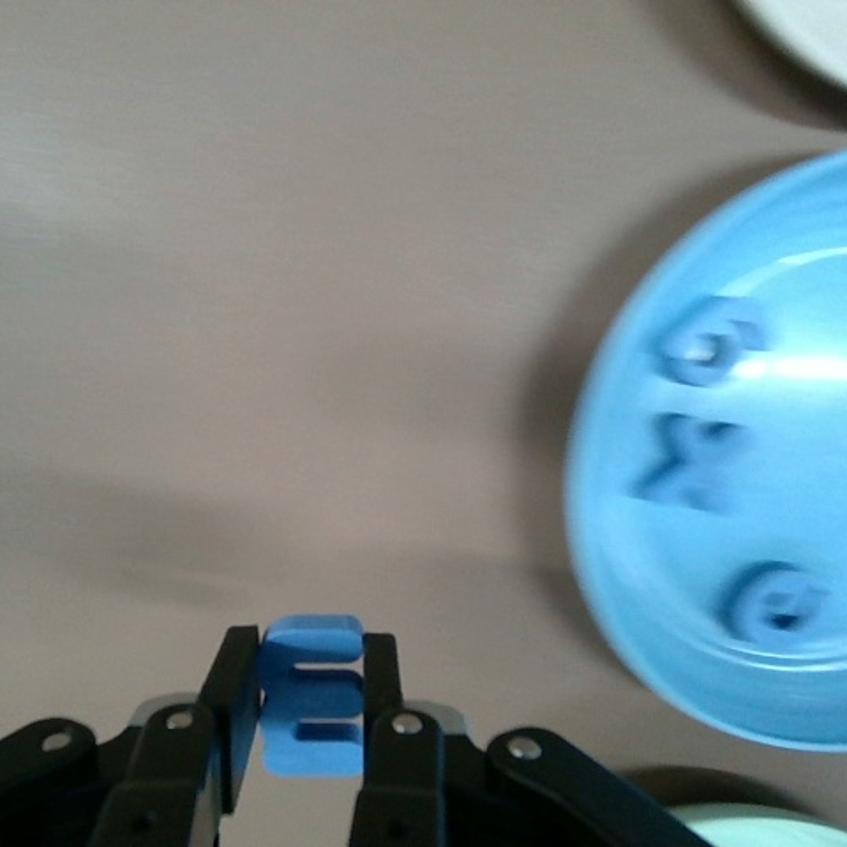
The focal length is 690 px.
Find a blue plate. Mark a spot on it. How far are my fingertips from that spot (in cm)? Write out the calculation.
Where the fingertips would meet: pixel (310, 689), depth: about 16.4 cm
Blue plate: pixel (742, 450), depth: about 23.4 cm
Forward = object depth - fingertip depth = 23.4 - 16.4 = 7.0 cm
Right of the fingertips: about 14.5 cm
Down from the fingertips: about -5.5 cm
Distance = sqrt(forward^2 + right^2 + down^2) = sqrt(7.0^2 + 14.5^2 + (-5.5)^2) = 17.0 cm
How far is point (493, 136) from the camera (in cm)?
21.6
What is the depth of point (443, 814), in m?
0.089
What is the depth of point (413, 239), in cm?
22.2
